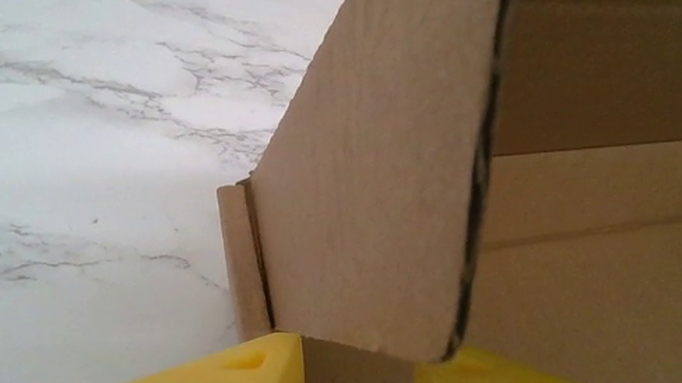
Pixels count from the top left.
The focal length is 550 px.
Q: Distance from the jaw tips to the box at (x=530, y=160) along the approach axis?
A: 0.110 metres
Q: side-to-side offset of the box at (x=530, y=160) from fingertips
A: Right 0.060 metres
